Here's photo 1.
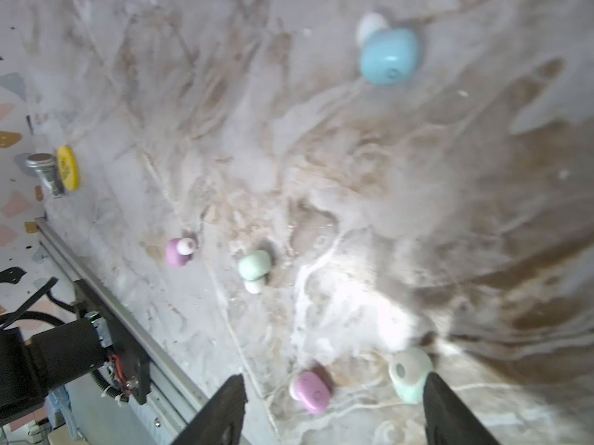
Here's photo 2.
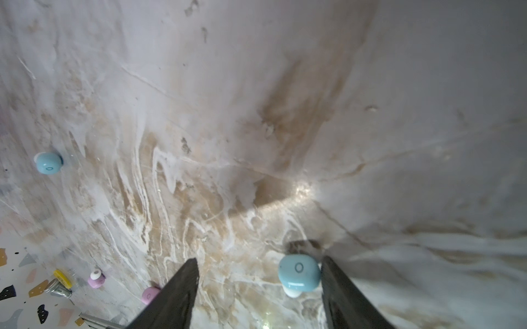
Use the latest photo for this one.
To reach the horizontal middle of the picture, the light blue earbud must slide right.
